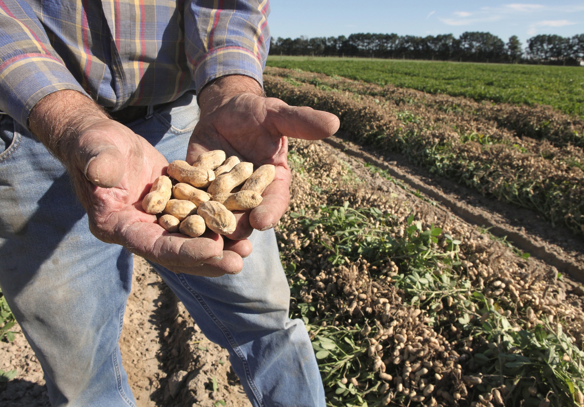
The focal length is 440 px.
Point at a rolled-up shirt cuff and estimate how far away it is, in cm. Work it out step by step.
Position in the image: (226, 65)
Edge pixels: (192, 70), (260, 60)
Size in pixels = √((260 - 192)² + (70 - 60)²) = 69 px
True size ≈ 11.0 cm
Depth = focal length × true size / size in pixels = 440 × 11.0 / 69 = 70.1 cm
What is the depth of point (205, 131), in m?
0.69
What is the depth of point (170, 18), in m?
0.71
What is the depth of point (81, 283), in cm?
63.7
